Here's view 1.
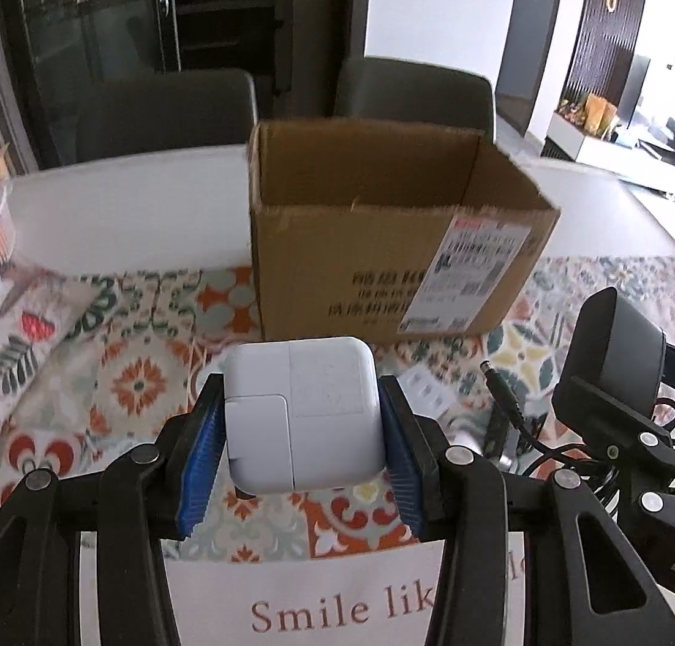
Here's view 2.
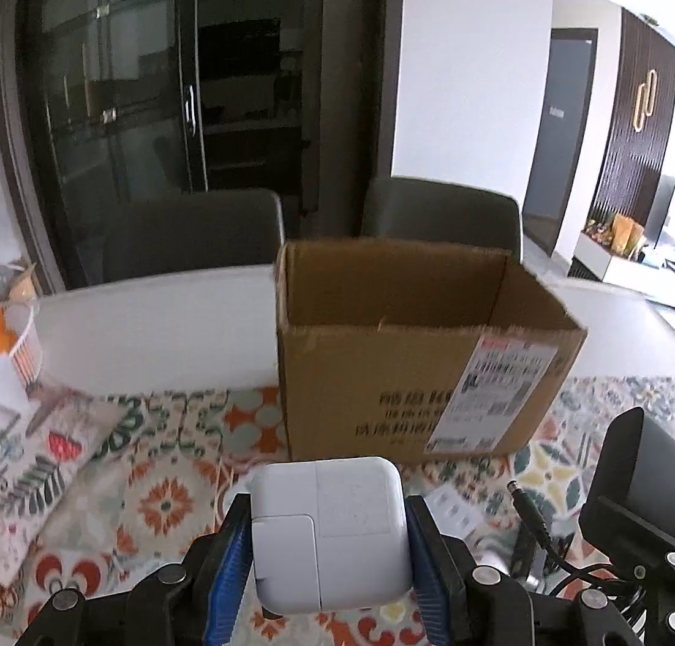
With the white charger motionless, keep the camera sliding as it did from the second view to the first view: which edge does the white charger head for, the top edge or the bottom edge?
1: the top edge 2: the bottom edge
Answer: 1
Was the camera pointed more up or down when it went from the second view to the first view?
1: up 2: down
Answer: 2
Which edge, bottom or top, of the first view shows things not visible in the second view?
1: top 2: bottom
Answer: 2
